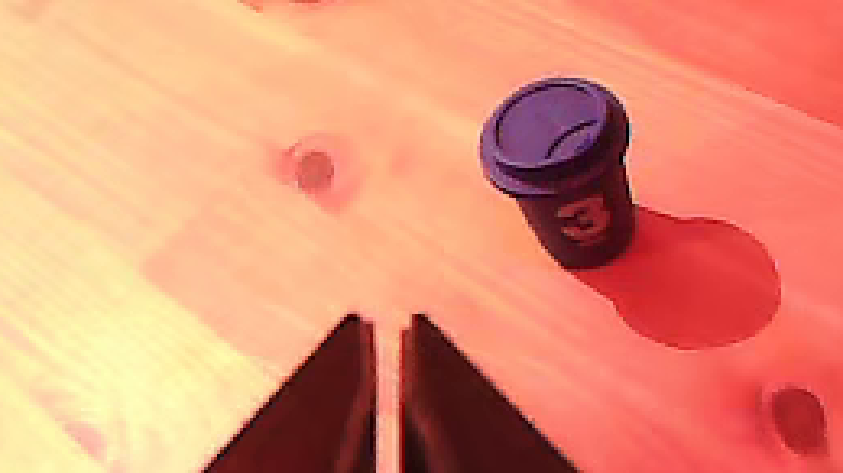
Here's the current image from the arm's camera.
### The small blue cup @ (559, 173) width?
3.3 centimetres

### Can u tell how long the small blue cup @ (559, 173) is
4.8 centimetres

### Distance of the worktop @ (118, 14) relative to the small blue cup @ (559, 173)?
23.1 centimetres

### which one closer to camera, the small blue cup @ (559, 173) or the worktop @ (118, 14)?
the small blue cup

